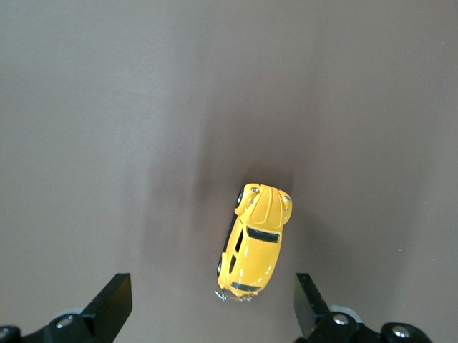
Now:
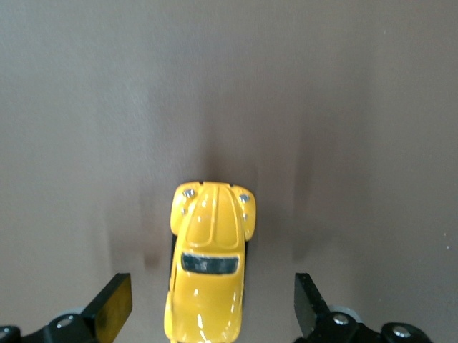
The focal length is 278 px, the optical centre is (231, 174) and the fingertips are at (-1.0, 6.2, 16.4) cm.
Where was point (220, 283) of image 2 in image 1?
[267, 246]
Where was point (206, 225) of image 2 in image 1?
[263, 211]
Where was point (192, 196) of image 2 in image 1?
[256, 192]
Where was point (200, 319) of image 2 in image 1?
[252, 267]
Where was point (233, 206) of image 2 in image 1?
[280, 202]
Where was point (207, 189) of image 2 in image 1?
[265, 189]
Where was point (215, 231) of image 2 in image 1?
[268, 216]
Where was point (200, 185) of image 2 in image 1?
[259, 186]
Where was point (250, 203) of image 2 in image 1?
[289, 201]
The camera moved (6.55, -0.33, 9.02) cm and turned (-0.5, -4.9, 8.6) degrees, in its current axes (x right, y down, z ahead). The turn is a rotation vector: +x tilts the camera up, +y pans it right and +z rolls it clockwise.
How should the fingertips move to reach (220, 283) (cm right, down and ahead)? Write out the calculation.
Same point in image 1: (267, 246)
Lens distortion: small
Without the rotation = (267, 246) rotated by (0.5, 4.9, -8.6) degrees = (302, 237)
Shift in x = 302 - 220 = 82 px
Pixels from centre = 302 - 231 = 71 px
Depth = (focal length × move right - pixels from centre × move ahead) / shift = (278 × 6.55 - 71 × 9.02) / 82 = (1820.9 - 640.42) / 82 = 1180.48 / 82 = 14.4 cm
Right of the camera = (x - centre x) × depth / focal length = (220 - 231) × 14.4 / 278 = -0.6 cm
Down from the camera = (y - centre y) × depth / focal length = (283 - 174) × 14.4 / 278 = 5.6 cm
Offset = (right, down, depth) - fingertips = (-0.6, 5.6, 14.4) - (-1.0, 6.2, 16.4) = (0.4, -0.6, -2.0) cm
Between the fingers? yes
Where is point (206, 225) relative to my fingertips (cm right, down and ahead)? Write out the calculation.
Same point in image 1: (263, 211)
Lens distortion: small
Without the rotation = (263, 211) rotated by (0.5, 4.9, -8.6) degrees = (292, 202)
Shift in x = 292 - 206 = 86 px
Pixels from centre = 292 - 231 = 61 px
Depth = (focal length × move right - pixels from centre × move ahead) / shift = (278 × 6.55 - 61 × 9.02) / 86 = (1820.9 - 550.22) / 86 = 1270.68 / 86 = 14.8 cm
Right of the camera = (x - centre x) × depth / focal length = (206 - 231) × 14.8 / 278 = -1.3 cm
Down from the camera = (y - centre y) × depth / focal length = (225 - 174) × 14.8 / 278 = 2.7 cm
Offset = (right, down, depth) - fingertips = (-1.3, 2.7, 14.8) - (-1.0, 6.2, 16.4) = (-0.3, -3.5, -1.6) cm
Between the fingers? no
